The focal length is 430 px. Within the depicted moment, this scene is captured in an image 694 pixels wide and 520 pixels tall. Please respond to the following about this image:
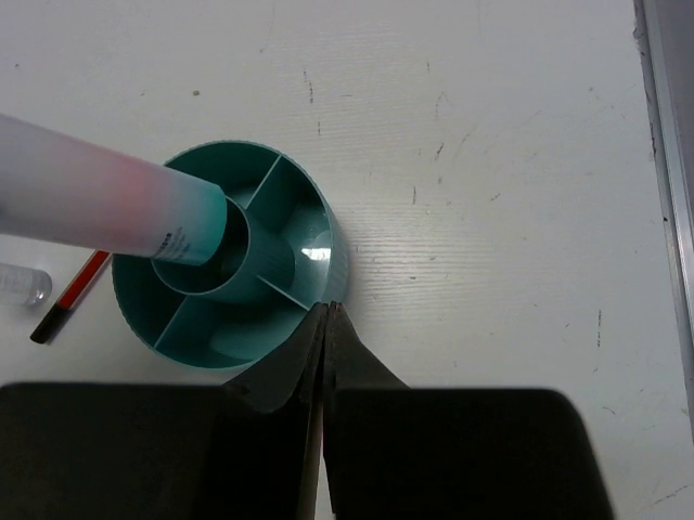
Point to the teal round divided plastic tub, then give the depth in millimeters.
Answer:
(337, 260), 295 millimeters

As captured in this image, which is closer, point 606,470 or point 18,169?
point 18,169

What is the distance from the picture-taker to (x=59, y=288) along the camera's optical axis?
386 millimetres

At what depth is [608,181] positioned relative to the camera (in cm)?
33.1

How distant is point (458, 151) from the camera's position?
0.353 meters

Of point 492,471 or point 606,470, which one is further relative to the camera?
point 606,470

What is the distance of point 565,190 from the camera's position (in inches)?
13.17

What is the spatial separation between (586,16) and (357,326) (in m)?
0.325

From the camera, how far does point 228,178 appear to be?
1.056ft

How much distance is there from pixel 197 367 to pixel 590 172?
0.324 metres

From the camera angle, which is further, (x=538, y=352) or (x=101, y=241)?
(x=538, y=352)

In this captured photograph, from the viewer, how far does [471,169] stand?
13.72 inches

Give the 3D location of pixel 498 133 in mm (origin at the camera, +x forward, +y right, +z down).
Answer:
(350, 125, -110)

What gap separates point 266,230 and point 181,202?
9.1cm

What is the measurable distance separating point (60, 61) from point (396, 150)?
35.9 centimetres

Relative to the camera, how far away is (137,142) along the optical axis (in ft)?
1.309

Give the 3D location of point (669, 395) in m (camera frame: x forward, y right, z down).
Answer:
(0.300, 0.230, 0.093)

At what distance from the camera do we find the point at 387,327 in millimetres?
337
